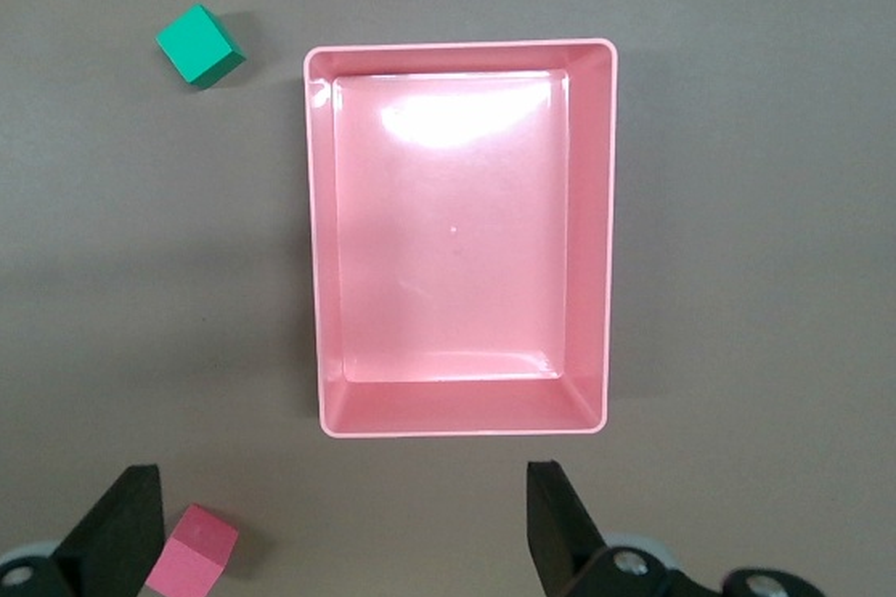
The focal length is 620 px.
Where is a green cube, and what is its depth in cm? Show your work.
Pixel: (201, 50)
Opposite edges: (175, 67), (225, 29)
Apparent span = sqrt((225 - 175)**2 + (67 - 29)**2) = 63 px
Real span ~ 5.5 cm
Distance from the camera = focal length * real span / apparent span = 620 * 5.5 / 63 = 54.1 cm
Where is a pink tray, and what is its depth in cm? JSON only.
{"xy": [463, 156], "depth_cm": 58.7}
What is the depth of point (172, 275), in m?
0.62
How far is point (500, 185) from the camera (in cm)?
59.0
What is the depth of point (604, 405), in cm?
52.8
